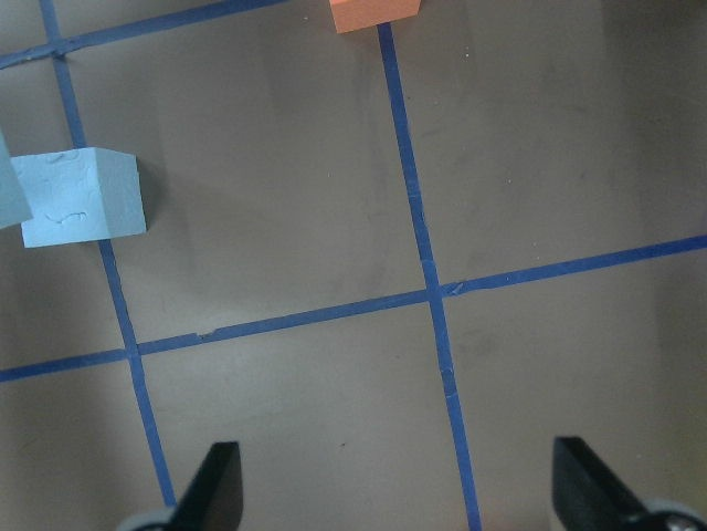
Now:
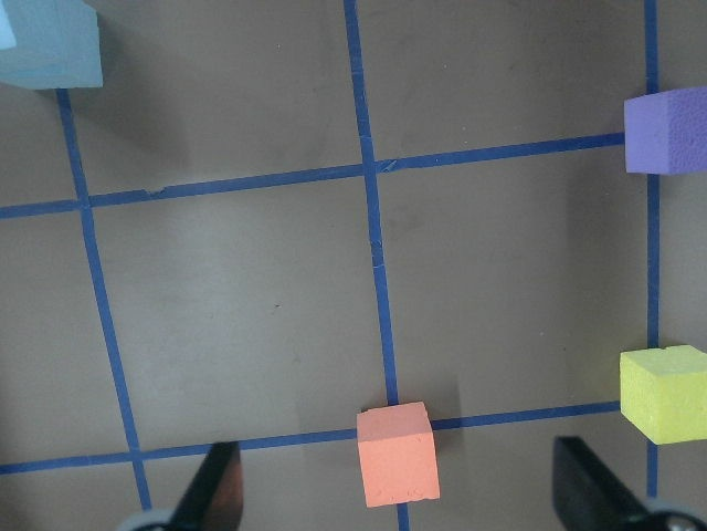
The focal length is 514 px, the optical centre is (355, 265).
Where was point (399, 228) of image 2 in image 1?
[471, 354]
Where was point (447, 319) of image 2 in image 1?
[532, 447]
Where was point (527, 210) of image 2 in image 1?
[612, 325]
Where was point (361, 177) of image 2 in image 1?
[426, 303]
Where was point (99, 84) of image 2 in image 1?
[143, 231]
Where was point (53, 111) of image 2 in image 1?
[96, 260]
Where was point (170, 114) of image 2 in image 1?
[218, 254]
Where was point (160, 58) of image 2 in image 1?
[204, 197]
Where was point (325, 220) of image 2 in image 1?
[390, 351]
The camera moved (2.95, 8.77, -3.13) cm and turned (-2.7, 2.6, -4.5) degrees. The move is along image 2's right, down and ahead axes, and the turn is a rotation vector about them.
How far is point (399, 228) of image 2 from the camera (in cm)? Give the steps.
In image 1: (471, 354)
Lens distortion: small
Corrected for the turn = (471, 354) rotated by (2.7, -2.6, 4.5) degrees = (440, 336)
Shift in y = 336 - 228 = 108 px
Pixels from centre = 336 - 265 = 71 px
Depth = (focal length * move down - pixels from centre * move ahead) / shift = (514 * 8.77 - 71 * (-3.13)) / 108 = (4507.78 - (-222.23)) / 108 = 4730.01 / 108 = 43.8 cm
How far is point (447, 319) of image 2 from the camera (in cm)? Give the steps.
In image 1: (532, 447)
Lens distortion: small
Corrected for the turn = (532, 447) rotated by (2.7, -2.6, 4.5) degrees = (490, 430)
Shift in y = 430 - 319 = 111 px
Pixels from centre = 430 - 265 = 165 px
Depth = (focal length * move down - pixels from centre * move ahead) / shift = (514 * 8.77 - 165 * (-3.13)) / 111 = (4507.78 - (-516.45)) / 111 = 5024.23 / 111 = 45.3 cm
